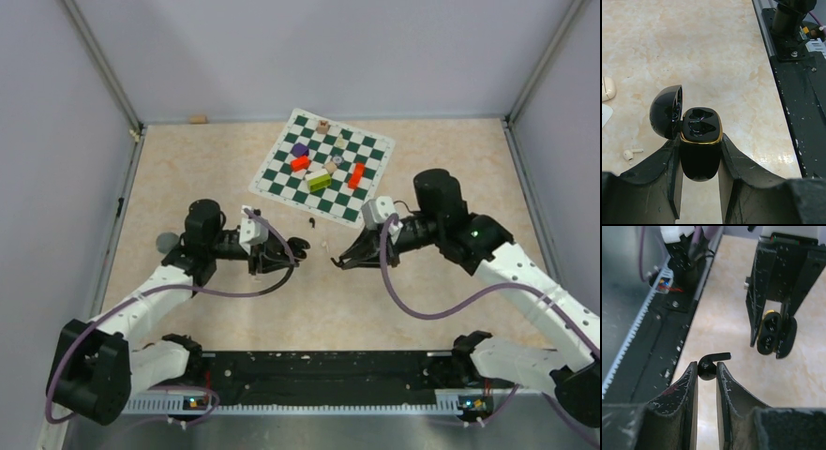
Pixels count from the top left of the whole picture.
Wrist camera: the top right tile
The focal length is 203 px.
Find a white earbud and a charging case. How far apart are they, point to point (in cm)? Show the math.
White earbud: pixel (631, 153), depth ≈ 32.3 cm
Charging case: pixel (700, 154), depth ≈ 9.8 cm
Gap in the image plane ≈ 11.9 cm
Depth gap = 32.3 - 9.8 = 22.5 cm
Total distance = √(gap in the image plane² + depth gap²) = √(11.9² + 22.5²) = 25.5 cm
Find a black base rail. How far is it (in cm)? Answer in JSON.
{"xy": [816, 107], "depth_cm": 36.7}
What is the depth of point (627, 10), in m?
0.568
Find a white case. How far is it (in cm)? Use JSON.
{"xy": [603, 89], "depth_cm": 37.9}
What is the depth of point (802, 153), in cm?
32.1
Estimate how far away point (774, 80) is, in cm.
41.0
